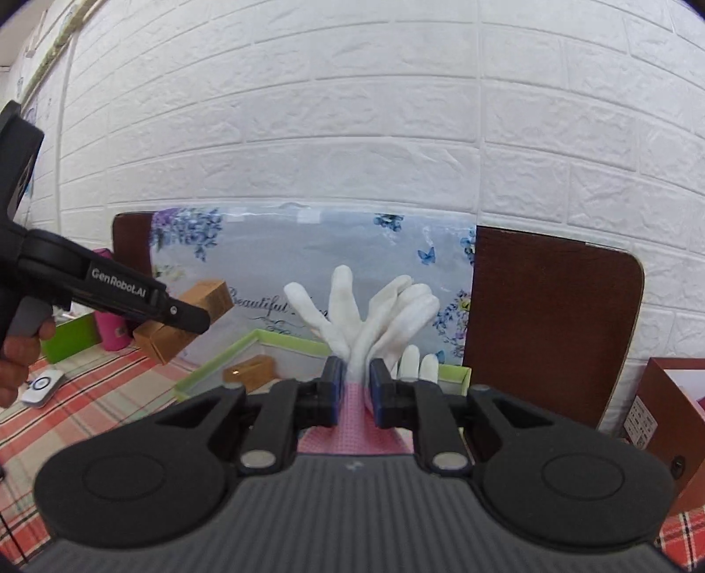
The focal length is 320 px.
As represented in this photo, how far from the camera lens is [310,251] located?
1.241 ft

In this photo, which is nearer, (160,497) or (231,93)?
(160,497)

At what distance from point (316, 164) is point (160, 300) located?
0.901ft

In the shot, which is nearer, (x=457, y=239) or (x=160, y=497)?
(x=160, y=497)

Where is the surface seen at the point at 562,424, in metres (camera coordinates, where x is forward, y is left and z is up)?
(0.061, -0.049, -0.033)

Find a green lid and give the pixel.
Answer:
[71,340]

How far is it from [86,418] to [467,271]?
1.748 feet

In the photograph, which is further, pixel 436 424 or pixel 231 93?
pixel 231 93

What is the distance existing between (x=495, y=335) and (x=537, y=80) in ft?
0.95

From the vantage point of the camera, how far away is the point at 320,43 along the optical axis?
12.91 inches

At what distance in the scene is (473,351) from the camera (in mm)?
345

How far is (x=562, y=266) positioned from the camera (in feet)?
0.96

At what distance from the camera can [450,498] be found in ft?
0.15

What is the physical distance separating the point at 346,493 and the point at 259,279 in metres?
0.39

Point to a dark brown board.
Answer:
(551, 318)

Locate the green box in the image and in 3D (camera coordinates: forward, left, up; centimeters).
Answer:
(229, 353), at (37.4, 15.0, -8.3)

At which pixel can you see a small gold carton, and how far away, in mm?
(249,370), 386 mm

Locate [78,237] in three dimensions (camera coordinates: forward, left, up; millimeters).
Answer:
(614, 707, 122)

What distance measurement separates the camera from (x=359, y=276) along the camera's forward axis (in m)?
0.37

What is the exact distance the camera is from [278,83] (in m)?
0.36

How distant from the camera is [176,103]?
0.42 metres
